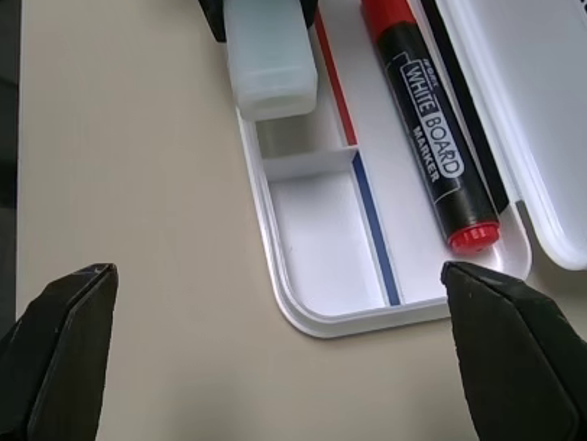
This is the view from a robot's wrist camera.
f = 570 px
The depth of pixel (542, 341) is 3.6 in.
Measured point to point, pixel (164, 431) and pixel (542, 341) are 4.9 in apart.
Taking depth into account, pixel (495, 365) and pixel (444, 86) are 6.0 in apart.
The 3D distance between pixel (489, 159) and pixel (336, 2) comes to 3.7 in.
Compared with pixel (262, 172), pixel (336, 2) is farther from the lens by 1.7 in.
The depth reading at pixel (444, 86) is 9.1 in.
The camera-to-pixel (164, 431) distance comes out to 6.9 in.
